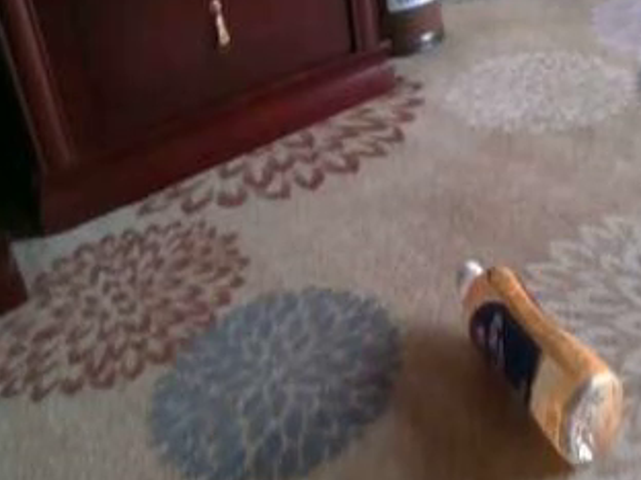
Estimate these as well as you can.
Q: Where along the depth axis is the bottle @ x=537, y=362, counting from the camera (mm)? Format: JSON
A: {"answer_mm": 506}
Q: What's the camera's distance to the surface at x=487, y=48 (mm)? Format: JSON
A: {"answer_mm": 1308}
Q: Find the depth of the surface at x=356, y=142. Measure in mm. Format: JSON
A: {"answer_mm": 1058}
